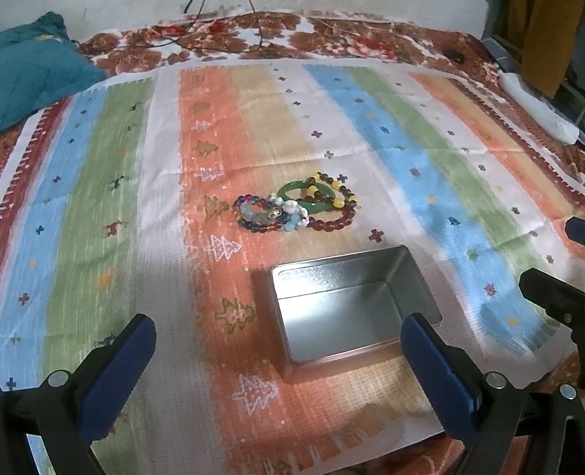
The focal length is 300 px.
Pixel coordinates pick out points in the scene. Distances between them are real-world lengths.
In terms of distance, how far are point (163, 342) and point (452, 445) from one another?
0.864 feet

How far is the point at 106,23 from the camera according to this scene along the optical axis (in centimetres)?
69.2

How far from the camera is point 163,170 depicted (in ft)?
1.331

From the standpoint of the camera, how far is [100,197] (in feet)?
1.198

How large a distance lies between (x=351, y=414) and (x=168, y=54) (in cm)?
89.8

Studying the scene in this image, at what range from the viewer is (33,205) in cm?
34.2

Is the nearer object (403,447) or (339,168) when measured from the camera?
(403,447)

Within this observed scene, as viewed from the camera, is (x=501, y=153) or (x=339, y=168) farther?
(x=501, y=153)

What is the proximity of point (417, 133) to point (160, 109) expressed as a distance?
512 mm

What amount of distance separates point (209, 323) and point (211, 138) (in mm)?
315

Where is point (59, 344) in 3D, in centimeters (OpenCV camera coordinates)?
(-24.5, 11.5, 23.4)

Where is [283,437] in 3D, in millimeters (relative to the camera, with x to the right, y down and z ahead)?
(-6, 170, 216)

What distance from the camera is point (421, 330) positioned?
9.7 cm

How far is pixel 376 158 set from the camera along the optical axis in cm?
47.1

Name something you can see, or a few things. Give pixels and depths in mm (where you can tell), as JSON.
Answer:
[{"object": "empty tin", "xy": [352, 307], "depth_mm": 303}, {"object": "bracelets", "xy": [298, 205]}]

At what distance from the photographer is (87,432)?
52mm

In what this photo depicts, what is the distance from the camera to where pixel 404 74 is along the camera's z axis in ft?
2.486

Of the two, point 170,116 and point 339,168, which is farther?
point 170,116
